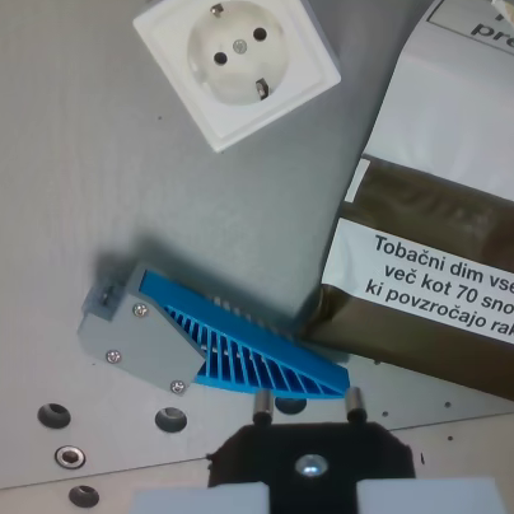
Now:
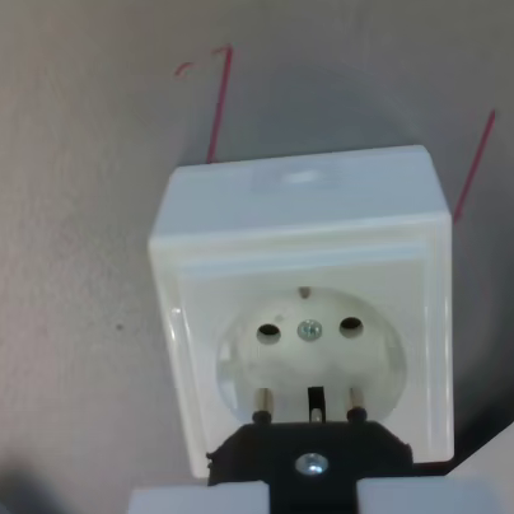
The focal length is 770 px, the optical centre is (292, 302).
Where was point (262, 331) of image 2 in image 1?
[217, 59]
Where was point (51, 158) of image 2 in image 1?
[83, 31]
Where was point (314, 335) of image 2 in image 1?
[244, 49]
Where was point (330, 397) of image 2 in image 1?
[269, 82]
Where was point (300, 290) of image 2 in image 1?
[214, 13]
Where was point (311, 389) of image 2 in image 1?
[257, 82]
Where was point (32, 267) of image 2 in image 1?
[100, 101]
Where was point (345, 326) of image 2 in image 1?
[258, 37]
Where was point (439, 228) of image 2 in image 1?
out of view
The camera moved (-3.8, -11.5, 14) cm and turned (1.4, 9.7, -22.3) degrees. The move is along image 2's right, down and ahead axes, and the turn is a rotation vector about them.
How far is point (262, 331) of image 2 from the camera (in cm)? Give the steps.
In image 1: (217, 59)
Lens distortion: small
Corrected for the turn = (217, 59) rotated by (-1.4, -9.7, 22.3) degrees = (184, 39)
Shift in y = 39 − 331 = -292 px
Pixels from centre = 39 − 302 = -263 px
Depth = (focal length × move down − pixels from centre × move ahead) / shift = (770 × (-11.5) − (-263) × 14) / (-292) = (-8855 − (-3682)) / (-292) = -5173 / (-292) = 17.7 cm
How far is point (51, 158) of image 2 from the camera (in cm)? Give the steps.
In image 1: (83, 31)
Lens distortion: small
Corrected for the turn = (83, 31) rotated by (-1.4, -9.7, 22.3) degrees = (65, -48)
Shift in y = -48 − 158 = -206 px
Pixels from centre = -48 − 302 = -350 px
Depth = (focal length × move down − pixels from centre × move ahead) / shift = (770 × (-11.5) − (-350) × 14) / (-206) = (-8855 − (-4900)) / (-206) = -3955 / (-206) = 19.2 cm
